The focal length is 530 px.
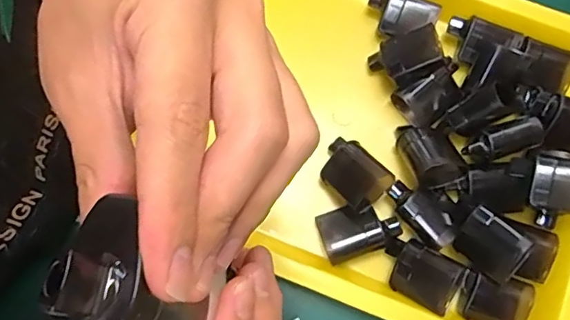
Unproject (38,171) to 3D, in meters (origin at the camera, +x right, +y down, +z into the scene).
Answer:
(-0.152, 0.007, 0.326)

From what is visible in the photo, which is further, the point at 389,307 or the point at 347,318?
the point at 347,318

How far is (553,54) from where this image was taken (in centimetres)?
41.2

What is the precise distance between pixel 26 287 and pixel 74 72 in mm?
259

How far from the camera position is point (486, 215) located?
35.4 cm

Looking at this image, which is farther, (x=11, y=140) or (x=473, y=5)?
(x=473, y=5)

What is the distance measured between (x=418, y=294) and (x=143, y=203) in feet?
0.911

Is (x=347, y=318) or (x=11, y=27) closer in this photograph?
(x=11, y=27)

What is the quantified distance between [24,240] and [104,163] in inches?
8.88

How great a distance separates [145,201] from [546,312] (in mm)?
326

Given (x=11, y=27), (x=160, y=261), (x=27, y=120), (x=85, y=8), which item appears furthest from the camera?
(x=27, y=120)

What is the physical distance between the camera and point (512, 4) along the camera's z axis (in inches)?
16.00

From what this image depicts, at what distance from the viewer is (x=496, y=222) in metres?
0.351

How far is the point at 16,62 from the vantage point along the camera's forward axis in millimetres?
290

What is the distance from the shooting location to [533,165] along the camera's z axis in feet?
1.204

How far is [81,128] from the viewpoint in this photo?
15.5 cm

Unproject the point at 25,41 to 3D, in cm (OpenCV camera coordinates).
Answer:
(-14.3, -6.6, 29.1)

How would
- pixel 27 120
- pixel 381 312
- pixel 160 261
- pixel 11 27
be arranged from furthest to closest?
pixel 381 312 > pixel 27 120 > pixel 11 27 > pixel 160 261

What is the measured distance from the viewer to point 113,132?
15.3 cm

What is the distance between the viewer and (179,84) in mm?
134

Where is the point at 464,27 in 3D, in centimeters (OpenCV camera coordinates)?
(14.2, -10.5, 42.0)

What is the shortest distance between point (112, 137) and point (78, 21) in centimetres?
3.7
